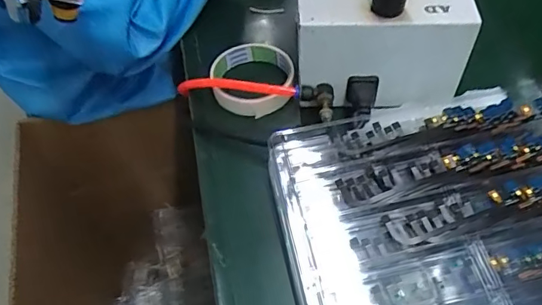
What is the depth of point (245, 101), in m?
0.466
